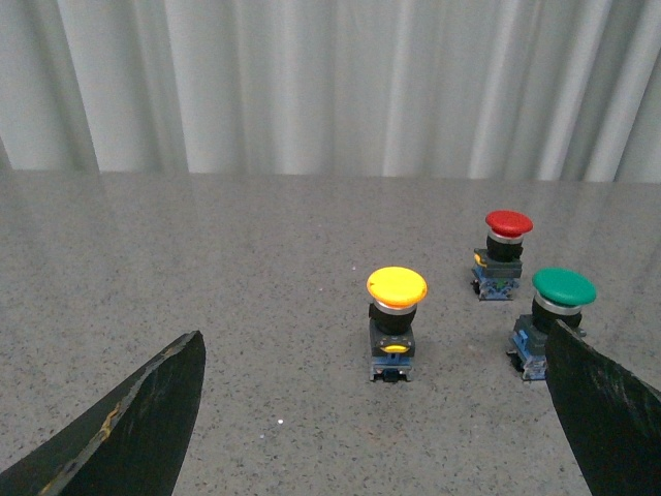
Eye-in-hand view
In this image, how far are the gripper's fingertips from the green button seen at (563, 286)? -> 221 mm
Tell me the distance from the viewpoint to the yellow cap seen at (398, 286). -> 267 mm
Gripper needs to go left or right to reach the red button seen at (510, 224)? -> Right
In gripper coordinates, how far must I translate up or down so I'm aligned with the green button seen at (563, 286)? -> 83 mm down
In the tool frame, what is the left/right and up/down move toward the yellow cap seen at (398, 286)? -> 35 mm right; 82 mm down
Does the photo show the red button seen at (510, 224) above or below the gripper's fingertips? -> Above
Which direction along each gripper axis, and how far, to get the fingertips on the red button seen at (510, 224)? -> 141 mm right; 80 mm down; 229 mm forward
